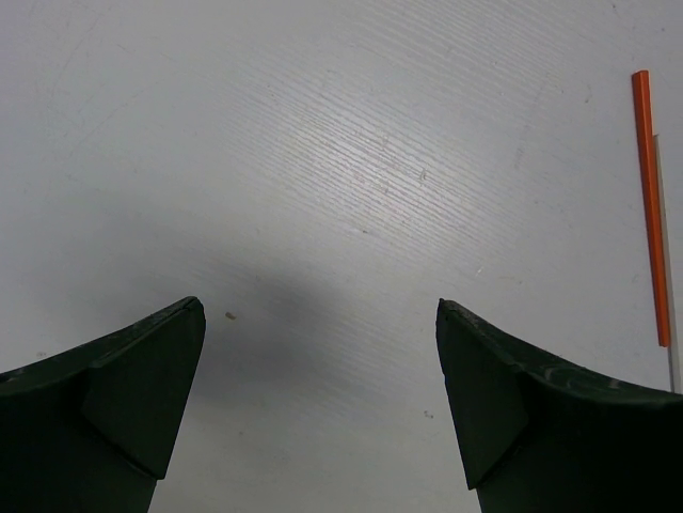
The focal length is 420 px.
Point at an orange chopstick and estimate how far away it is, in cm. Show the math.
Location: (641, 79)
Edges: (639, 71), (665, 346)
Size in pixels = sqrt((665 - 639)^2 + (346 - 71)^2) = 276 px
True size ≈ 18.6 cm
Distance from the camera = focal length * true size / size in pixels = 420 * 18.6 / 276 = 28.3 cm
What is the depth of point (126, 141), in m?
0.252
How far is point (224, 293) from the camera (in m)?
0.265
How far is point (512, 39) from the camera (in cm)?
26.2
